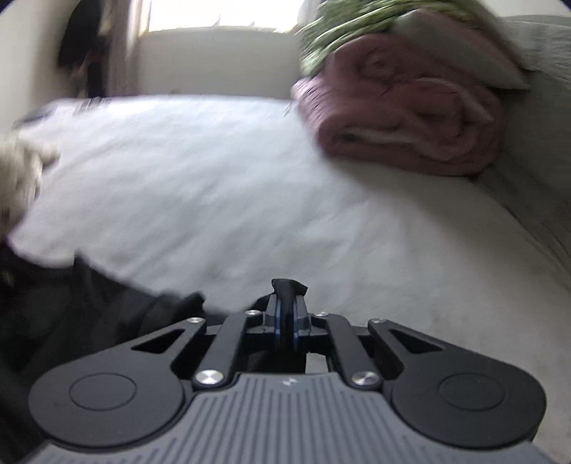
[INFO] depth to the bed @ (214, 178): 39.4 cm.
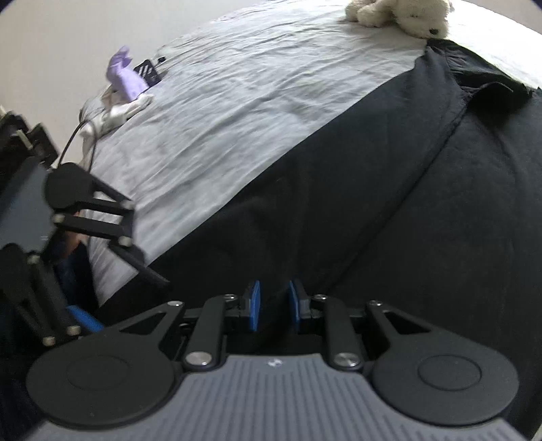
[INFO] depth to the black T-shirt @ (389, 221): 17.2 cm.
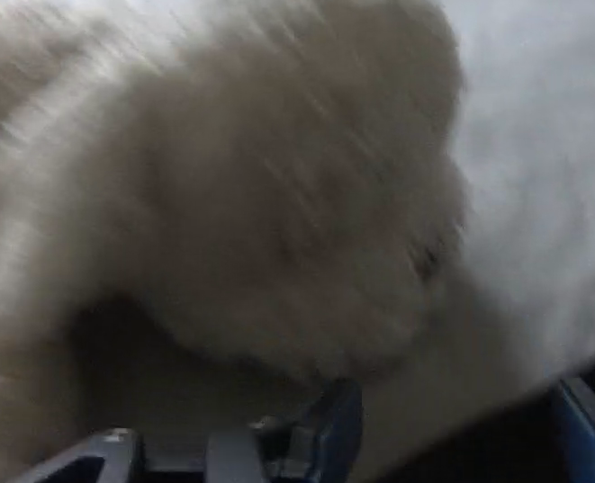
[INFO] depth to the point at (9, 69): 21.6 cm.
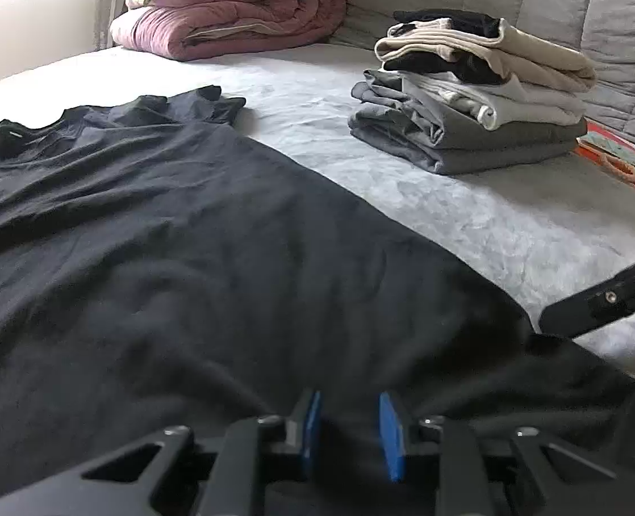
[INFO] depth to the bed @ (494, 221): 28.8 cm.
